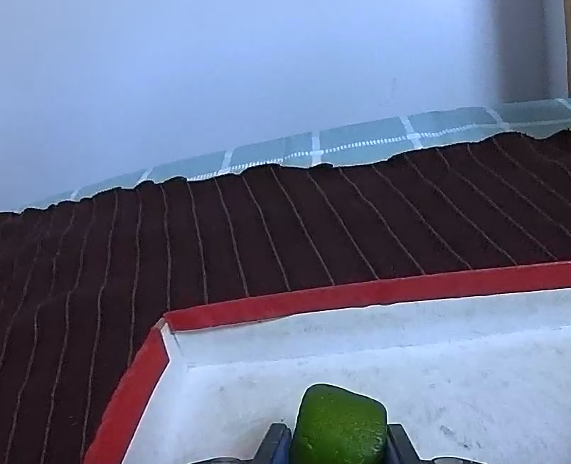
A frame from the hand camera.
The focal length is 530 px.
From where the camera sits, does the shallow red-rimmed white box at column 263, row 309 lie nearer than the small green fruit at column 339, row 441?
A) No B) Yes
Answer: A) No
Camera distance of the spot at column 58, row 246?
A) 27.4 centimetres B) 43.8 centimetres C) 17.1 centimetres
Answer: B) 43.8 centimetres
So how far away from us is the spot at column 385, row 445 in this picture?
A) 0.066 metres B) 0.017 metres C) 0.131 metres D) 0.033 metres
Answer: C) 0.131 metres
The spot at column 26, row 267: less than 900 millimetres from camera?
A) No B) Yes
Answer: B) Yes
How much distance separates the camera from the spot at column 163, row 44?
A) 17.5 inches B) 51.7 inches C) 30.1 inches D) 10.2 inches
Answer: C) 30.1 inches
